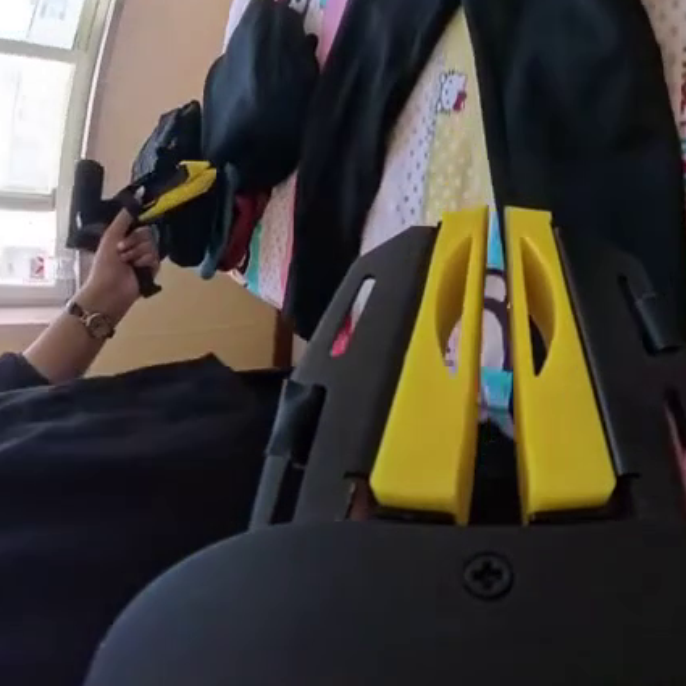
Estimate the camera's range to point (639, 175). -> approx. 331 mm
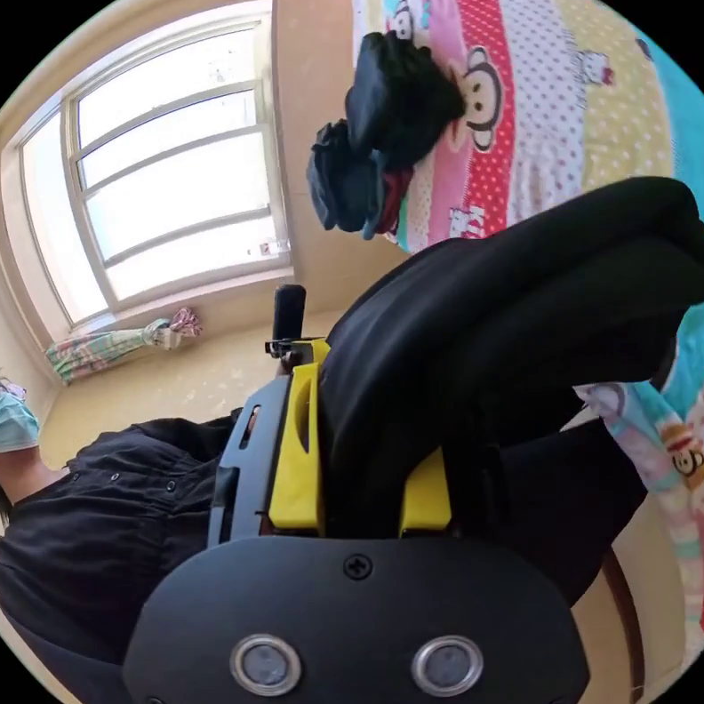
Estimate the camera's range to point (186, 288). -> approx. 1548 mm
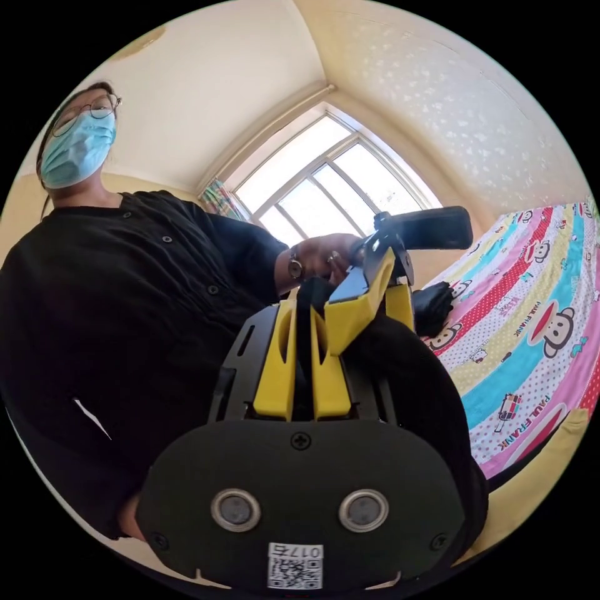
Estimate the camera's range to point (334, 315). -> approx. 86 mm
